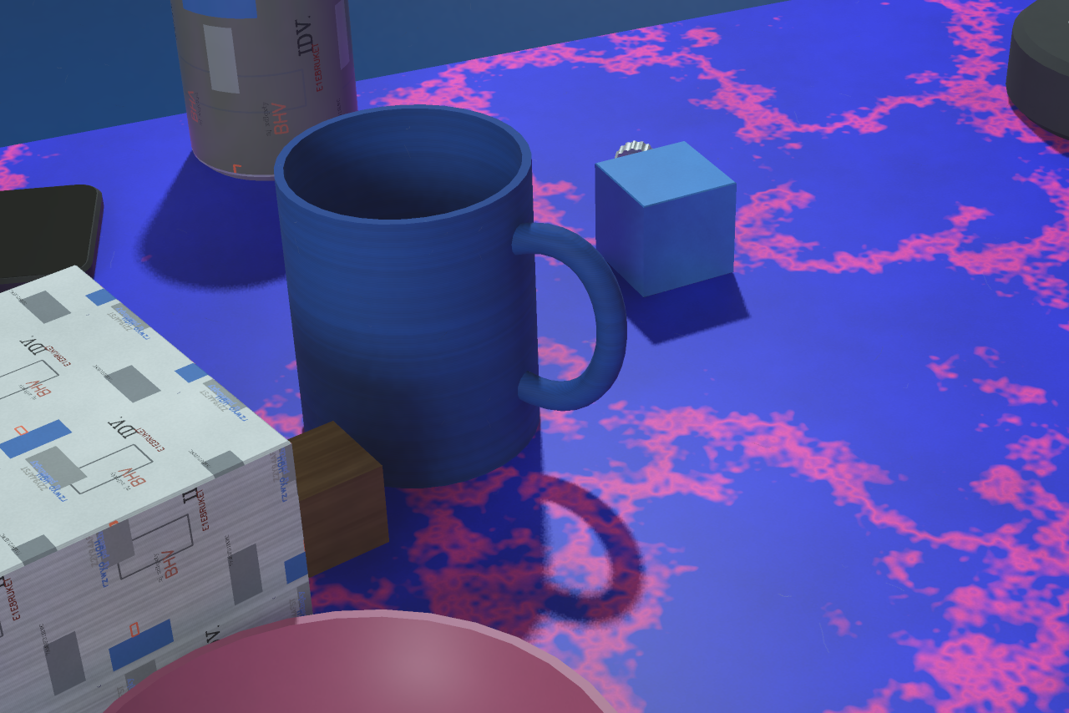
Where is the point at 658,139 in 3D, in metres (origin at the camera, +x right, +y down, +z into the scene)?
(0.055, -0.095, 0.819)

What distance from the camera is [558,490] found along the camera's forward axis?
61.1 centimetres

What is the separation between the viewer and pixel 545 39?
283.3 cm

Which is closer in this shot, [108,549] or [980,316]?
[108,549]

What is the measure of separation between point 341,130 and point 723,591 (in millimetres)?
199

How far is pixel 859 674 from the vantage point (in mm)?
535

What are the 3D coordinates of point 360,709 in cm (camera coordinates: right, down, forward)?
(-4.7, 9.6, 50.5)

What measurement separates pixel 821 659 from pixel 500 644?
0.338ft

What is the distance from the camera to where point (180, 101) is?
2.69 m

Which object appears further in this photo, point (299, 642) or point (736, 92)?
point (736, 92)

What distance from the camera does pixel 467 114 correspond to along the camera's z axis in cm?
62.0

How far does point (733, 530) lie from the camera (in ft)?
1.94

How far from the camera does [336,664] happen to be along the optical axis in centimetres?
50.6

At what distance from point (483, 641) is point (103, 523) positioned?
0.344ft

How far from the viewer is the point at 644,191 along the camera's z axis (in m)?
0.70

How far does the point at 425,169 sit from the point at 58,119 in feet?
6.98
